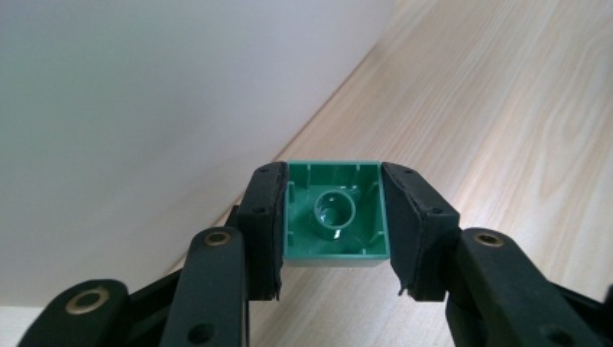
- depth order the green brick near 336,213 vs the surface at 457,260 - farther: The green brick near 336,213.
- more distant: the surface at 583,16 or the surface at 159,259: The surface at 583,16.
- camera depth of the surface at 537,67: 225 mm.
- depth of the surface at 409,93: 206 mm.
